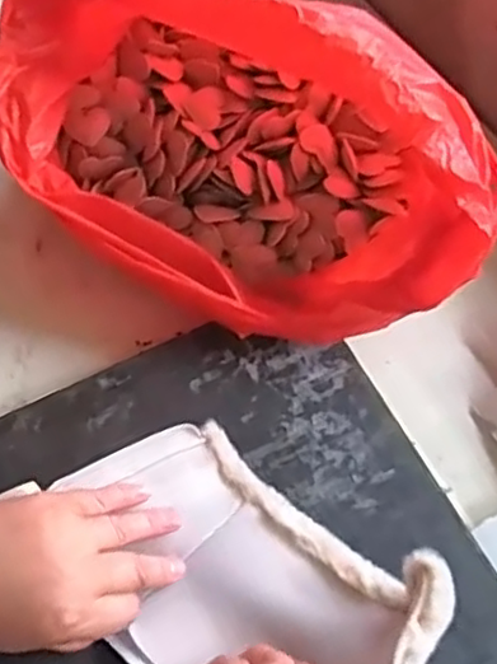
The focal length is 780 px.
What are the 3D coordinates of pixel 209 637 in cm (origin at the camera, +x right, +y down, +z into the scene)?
(-2.4, 17.1, 44.6)

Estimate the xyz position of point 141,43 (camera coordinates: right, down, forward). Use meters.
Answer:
(-0.082, -0.218, 0.578)

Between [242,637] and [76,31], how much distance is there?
39.3 centimetres

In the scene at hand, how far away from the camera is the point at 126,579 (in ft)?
1.345

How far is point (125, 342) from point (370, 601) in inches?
9.34

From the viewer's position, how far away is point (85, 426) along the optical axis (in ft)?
1.645

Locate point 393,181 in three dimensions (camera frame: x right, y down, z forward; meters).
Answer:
(0.100, -0.107, 0.565)

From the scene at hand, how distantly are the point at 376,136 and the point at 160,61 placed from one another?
0.171m

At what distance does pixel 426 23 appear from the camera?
2.094 feet

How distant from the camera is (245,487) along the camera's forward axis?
0.482m

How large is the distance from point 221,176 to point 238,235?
45 mm

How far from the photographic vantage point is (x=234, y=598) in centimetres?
45.9

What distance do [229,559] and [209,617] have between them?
35 millimetres

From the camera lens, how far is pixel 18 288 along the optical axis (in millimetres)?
574

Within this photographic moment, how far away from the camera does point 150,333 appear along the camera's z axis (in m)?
0.562

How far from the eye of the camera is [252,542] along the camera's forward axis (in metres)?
0.472

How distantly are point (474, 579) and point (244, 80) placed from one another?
369 mm

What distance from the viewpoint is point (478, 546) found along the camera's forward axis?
49.7 cm
